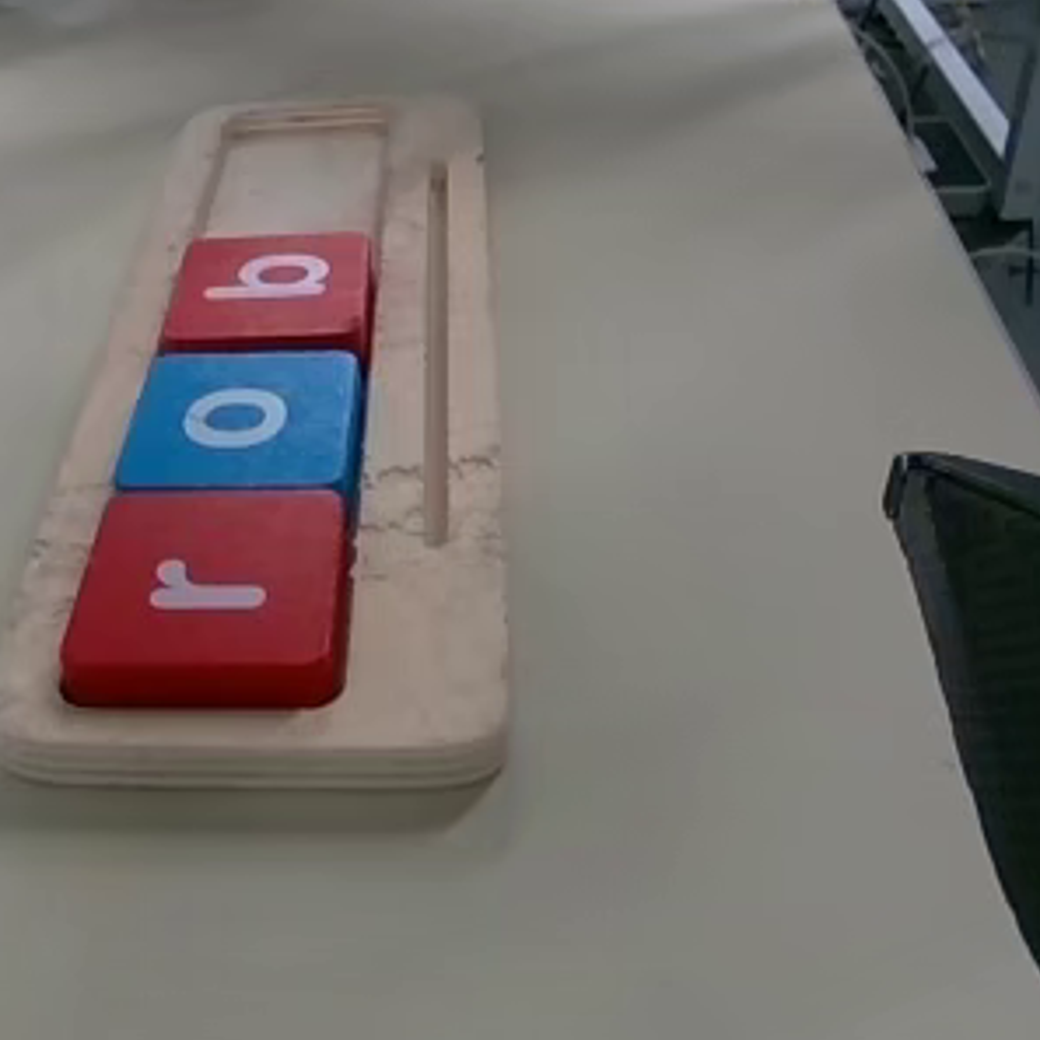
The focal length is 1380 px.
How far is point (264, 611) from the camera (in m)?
0.161
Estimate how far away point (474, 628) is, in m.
0.162
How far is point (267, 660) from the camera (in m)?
0.155
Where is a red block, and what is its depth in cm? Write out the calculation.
Location: (211, 607)
Endpoints: (78, 600), (344, 600)
Size in the image = 344 - 78 = 266 px
Actual size ~ 3.2 cm
Depth = focal length * actual size / size in the image = 1380 * 3.2 / 266 = 16.6 cm
